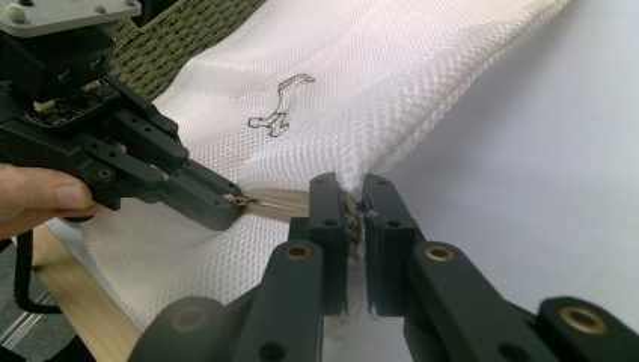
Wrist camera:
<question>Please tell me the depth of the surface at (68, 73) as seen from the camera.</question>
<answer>16.2 cm</answer>
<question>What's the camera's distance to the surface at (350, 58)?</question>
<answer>32.4 cm</answer>
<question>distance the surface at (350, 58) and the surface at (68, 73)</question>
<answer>23.4 cm</answer>
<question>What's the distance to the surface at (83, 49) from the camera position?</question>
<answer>16.0 cm</answer>
